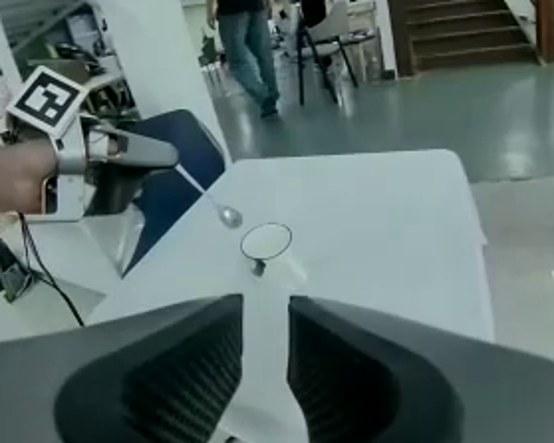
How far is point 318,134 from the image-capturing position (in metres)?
2.13

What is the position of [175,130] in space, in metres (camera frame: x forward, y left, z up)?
(1.109, 0.404, 0.353)

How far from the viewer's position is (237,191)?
2.629ft

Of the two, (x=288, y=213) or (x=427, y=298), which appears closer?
(x=427, y=298)

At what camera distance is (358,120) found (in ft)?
7.04

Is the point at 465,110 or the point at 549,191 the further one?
the point at 465,110

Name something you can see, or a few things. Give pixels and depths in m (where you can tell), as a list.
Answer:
- cup [265, 243]: 0.466 m
- spoon bowl [227, 217]

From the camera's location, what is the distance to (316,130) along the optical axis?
7.170 ft

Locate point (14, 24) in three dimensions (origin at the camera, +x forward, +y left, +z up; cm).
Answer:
(99.9, 134.1, 91.9)

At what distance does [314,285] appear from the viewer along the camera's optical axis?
1.631 ft

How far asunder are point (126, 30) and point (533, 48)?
359.8 cm

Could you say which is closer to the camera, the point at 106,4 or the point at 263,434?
the point at 263,434

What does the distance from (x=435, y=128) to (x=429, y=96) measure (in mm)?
592

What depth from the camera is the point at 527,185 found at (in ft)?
3.80

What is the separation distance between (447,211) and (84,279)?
1744mm

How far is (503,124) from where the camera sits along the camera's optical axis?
1.56 metres

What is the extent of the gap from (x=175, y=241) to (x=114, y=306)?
0.659 feet

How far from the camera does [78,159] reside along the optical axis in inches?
10.39
